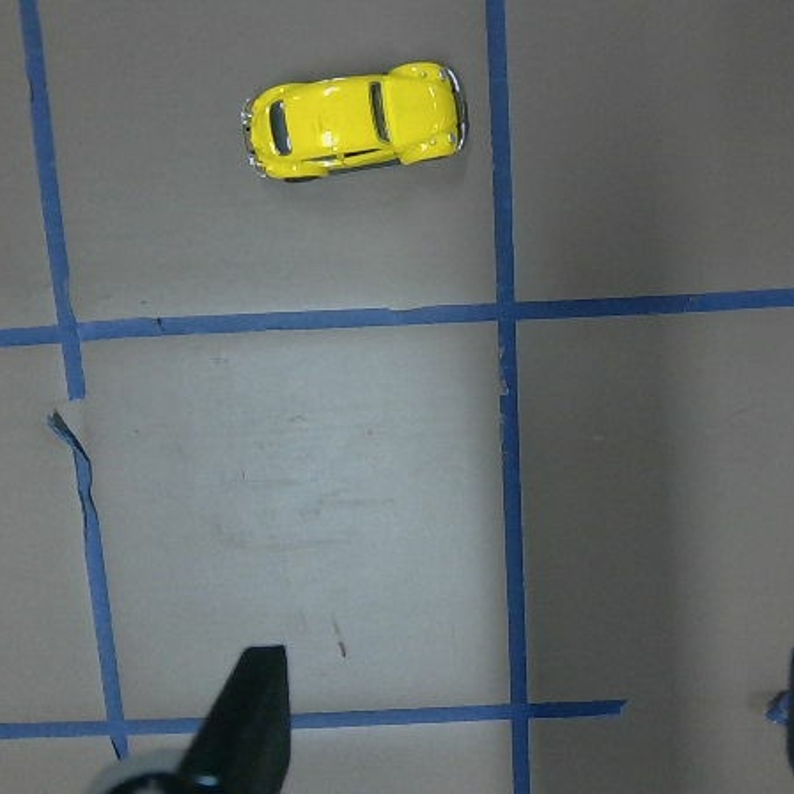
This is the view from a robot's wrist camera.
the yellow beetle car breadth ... 1.7 inches.
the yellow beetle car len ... 4.5 inches.
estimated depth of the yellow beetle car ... 15.9 inches.
